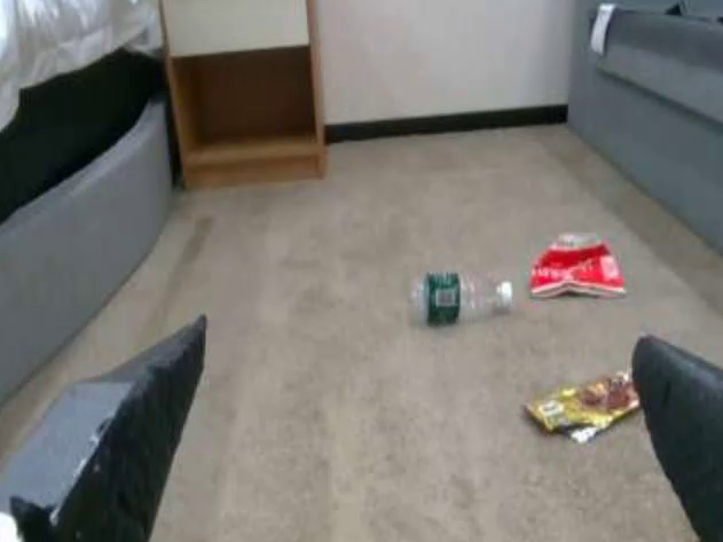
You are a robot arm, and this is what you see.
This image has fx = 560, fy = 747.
### The length of the red-and-white packet is what?
About 15.6 cm

### Is it the yellow-brown wrapper or the red-and-white packet that's farther from the camera?
The red-and-white packet

### What depth does the camera see the small bottle at?
About 95.1 cm

